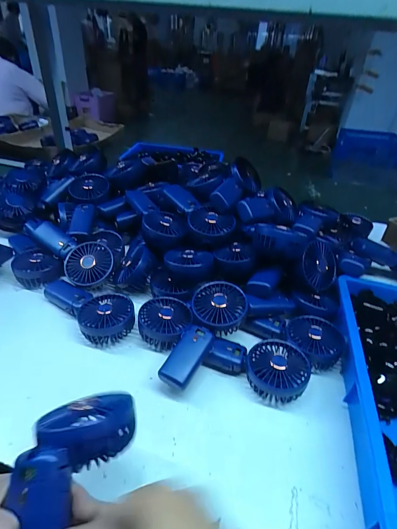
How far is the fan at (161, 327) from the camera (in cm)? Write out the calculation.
Opposite edges: (164, 296), (164, 351)
Real span ≈ 9.0 cm
Span in the image = 351 − 296 = 55 px
Focal length ≈ 310 px
Depth = focal length × real span / span in the image = 310 × 9.0 / 55 = 50.7 cm
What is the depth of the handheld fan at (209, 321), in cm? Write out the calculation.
Opposite edges: (230, 283), (181, 389)
Real span ≈ 17.5 cm
Span in the image = √((230 − 181)² + (389 − 283)²) = 117 px
Depth = focal length × real span / span in the image = 310 × 17.5 / 117 = 46.4 cm
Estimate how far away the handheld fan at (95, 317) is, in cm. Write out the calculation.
Opposite edges: (44, 294), (135, 318)
Real span ≈ 15.9 cm
Span in the image = √((135 − 44)² + (318 − 294)²) = 94 px
Depth = focal length × real span / span in the image = 310 × 15.9 / 94 = 52.4 cm
